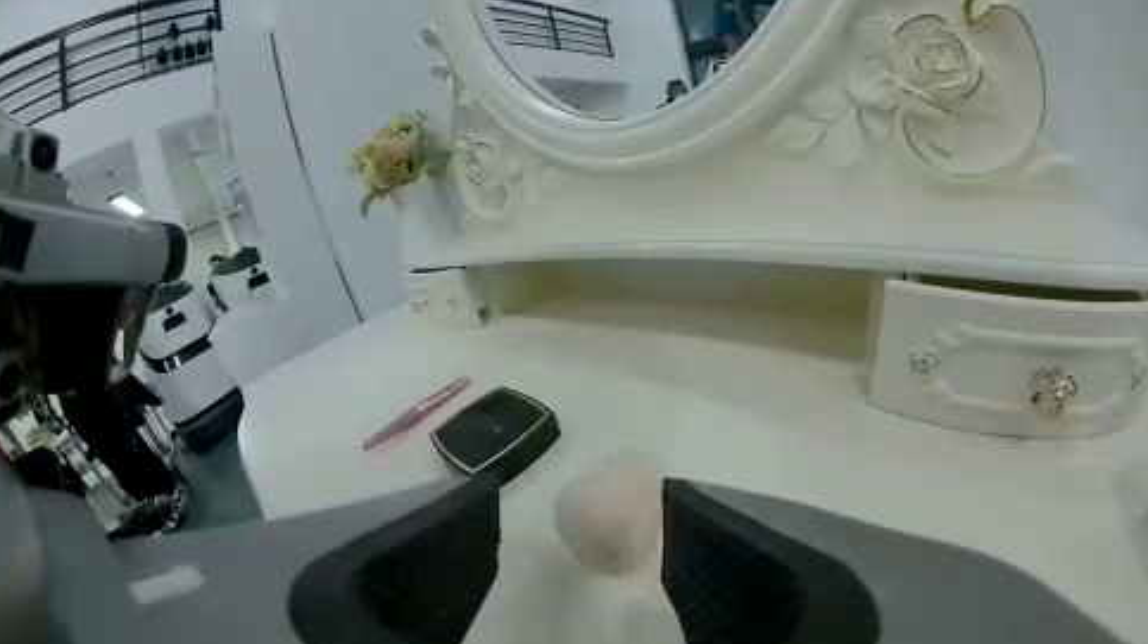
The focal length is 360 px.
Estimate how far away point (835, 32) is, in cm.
18.4
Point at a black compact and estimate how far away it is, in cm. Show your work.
Pixel: (502, 431)
Endpoints: (454, 469), (543, 405)
Apparent span = sqrt((543 - 454)^2 + (469 - 405)^2) = 110 px
Real span: about 6.4 cm
Distance = focal length * real span / apparent span = 360 * 6.4 / 110 = 20.9 cm
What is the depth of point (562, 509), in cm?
15.9
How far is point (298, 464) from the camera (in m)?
0.235
